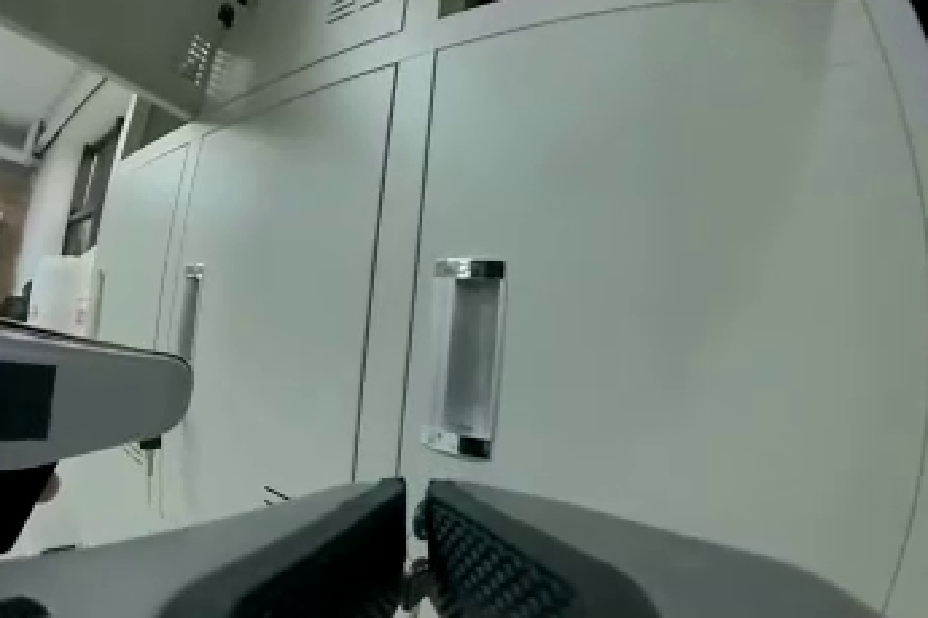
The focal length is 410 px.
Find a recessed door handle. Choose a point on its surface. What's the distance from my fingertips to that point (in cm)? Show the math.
Where the fingertips would meet: at (387, 483), depth ≈ 10.7 cm
Recessed door handle: at (466, 356), depth ≈ 21.6 cm
Forward = object depth - fingertip depth = 21.6 - 10.7 = 10.9 cm
Right of the fingertips ≈ 3.6 cm
Down from the fingertips ≈ -1.9 cm
Straight-line distance = √(forward² + right² + down²) = √(10.9² + 3.6² + (-1.9)²) = 11.6 cm
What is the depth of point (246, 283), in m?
0.33
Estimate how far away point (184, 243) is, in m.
0.39
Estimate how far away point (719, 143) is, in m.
0.16
